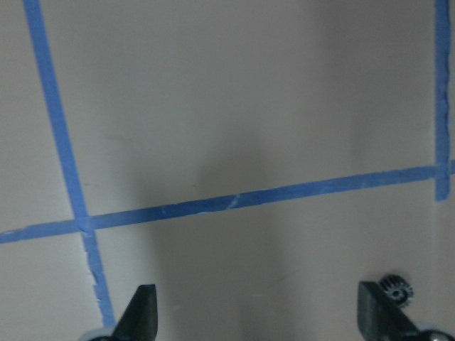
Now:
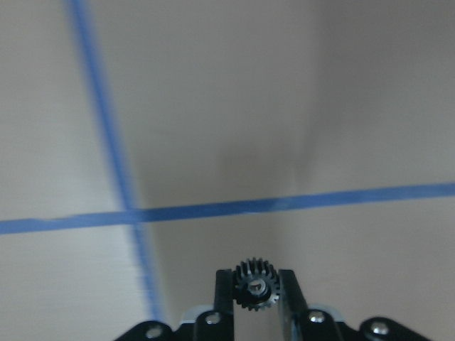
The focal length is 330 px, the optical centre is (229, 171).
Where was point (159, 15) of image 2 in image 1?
[68, 24]
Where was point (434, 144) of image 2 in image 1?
[363, 131]
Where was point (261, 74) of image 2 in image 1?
[176, 74]
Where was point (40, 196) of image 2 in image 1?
out of view
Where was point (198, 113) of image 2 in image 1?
[118, 117]
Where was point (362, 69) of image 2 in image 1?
[277, 60]
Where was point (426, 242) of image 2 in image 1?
[373, 236]
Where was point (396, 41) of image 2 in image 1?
[307, 29]
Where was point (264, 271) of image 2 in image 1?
on the gripper
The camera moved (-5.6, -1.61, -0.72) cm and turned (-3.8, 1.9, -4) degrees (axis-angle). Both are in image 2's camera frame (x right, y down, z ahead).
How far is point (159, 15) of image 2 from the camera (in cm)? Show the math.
Match in image 1: (68, 24)
Lens distortion: small
Corrected for the turn = (68, 24) rotated by (3.8, -1.9, 4) degrees = (60, -18)
Shift in x = 60 - 159 = -99 px
Pixels from centre = 60 - 229 = -169 px
Depth = (focal length · move right - pixels from centre · move ahead) / shift = (330 · (-5.6) - (-169) · (-0.72)) / (-99) = (-1848 - 121.68) / (-99) = -1969.68 / (-99) = 19.9 cm
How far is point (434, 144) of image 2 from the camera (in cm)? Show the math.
Match in image 1: (363, 131)
Lens distortion: small
Corrected for the turn = (363, 131) rotated by (3.8, -1.9, 4) degrees = (355, 118)
Shift in x = 355 - 434 = -79 px
Pixels from centre = 355 - 229 = 126 px
Depth = (focal length · move right - pixels from centre · move ahead) / shift = (330 · (-5.6) - 126 · (-0.72)) / (-79) = (-1848 - (-90.72)) / (-79) = -1757.28 / (-79) = 22.2 cm
